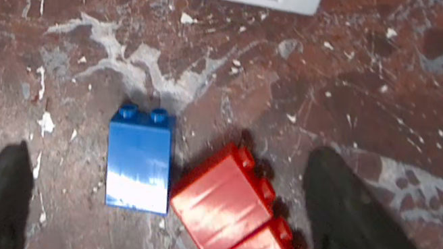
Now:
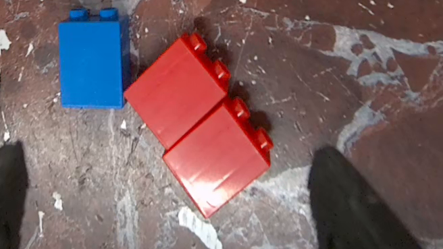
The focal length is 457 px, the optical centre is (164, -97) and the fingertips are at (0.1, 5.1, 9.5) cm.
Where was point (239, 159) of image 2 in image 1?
out of view
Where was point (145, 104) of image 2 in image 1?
[188, 212]
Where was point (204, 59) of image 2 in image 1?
[251, 177]
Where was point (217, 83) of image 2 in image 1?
[262, 203]
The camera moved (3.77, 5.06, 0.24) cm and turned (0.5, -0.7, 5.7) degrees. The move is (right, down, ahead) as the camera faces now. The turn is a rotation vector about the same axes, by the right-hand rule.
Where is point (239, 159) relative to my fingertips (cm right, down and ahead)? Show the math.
Match in image 1: out of view, so can't triangulate
Depth by eye: about 20.4 cm
Right of the camera: about 3.3 cm
Down from the camera: about 10.7 cm
From the fingertips = (right, down, depth) - fingertips = (3.3, 10.7, 20.4) - (0.1, 5.1, 9.5) = (3.2, 5.6, 10.9) cm
Between the fingers? no
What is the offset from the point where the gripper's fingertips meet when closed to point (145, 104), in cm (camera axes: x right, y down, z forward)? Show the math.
Match in image 1: (188, 212)
Lens distortion: small
Without the rotation = (188, 212) rotated by (-0.5, 0.7, -5.7) degrees = (225, 214)
Disparity in y = 214 - 104 = 110 px
Pixels from centre = 214 - (-97) = 311 px
Depth = (focal length * move down - pixels from centre * move ahead) / disparity = (457 * 5.06 - 311 * 0.24) / 110 = (2312.42 - 74.64) / 110 = 2237.78 / 110 = 20.3 cm
Right of the camera: about -0.9 cm
Down from the camera: about 8.4 cm
From the fingertips = (right, down, depth) - fingertips = (-0.9, 8.4, 20.3) - (0.1, 5.1, 9.5) = (-1.0, 3.3, 10.8) cm
Between the fingers? no
